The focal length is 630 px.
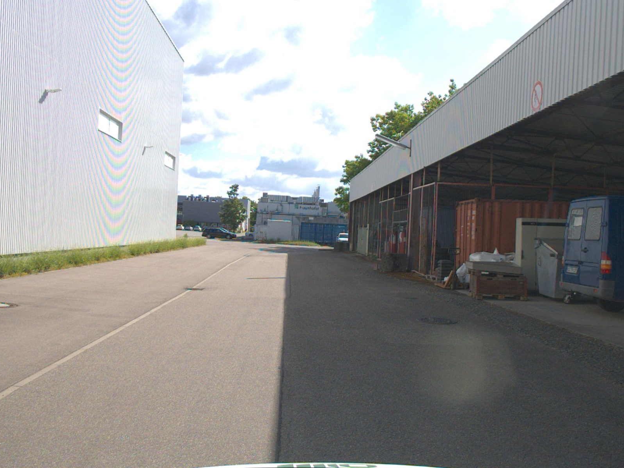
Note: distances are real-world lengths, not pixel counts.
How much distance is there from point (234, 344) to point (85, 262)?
47.2 ft

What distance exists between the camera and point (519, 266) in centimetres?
1526

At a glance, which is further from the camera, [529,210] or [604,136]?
[604,136]

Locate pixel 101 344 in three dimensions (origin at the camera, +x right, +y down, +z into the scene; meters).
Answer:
(-2.84, 1.42, 8.42)

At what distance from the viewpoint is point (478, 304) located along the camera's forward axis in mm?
14167

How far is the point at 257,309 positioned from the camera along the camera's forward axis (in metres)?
12.1

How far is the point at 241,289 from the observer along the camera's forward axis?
648 inches

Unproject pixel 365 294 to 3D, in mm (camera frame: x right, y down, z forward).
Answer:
(1340, 1437, 15848)

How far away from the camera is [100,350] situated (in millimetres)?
7939

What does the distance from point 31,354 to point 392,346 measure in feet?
15.0

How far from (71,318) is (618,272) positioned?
990cm

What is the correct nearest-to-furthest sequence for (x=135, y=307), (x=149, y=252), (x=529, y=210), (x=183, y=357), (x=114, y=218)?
(x=183, y=357) < (x=135, y=307) < (x=529, y=210) < (x=149, y=252) < (x=114, y=218)

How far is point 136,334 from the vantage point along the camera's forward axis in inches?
364

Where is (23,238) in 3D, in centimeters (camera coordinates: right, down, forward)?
(-1021, 17, 2201)

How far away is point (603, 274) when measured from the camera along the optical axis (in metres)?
12.1

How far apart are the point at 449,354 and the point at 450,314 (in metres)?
4.13

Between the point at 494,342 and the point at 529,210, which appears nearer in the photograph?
the point at 494,342

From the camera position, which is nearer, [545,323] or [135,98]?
[545,323]

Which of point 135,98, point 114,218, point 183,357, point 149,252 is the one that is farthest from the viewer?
point 135,98

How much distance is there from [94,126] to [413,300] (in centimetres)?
2052

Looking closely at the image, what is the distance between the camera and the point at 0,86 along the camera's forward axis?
778 inches

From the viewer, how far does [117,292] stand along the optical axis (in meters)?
14.5

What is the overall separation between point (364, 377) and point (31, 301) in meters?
7.86
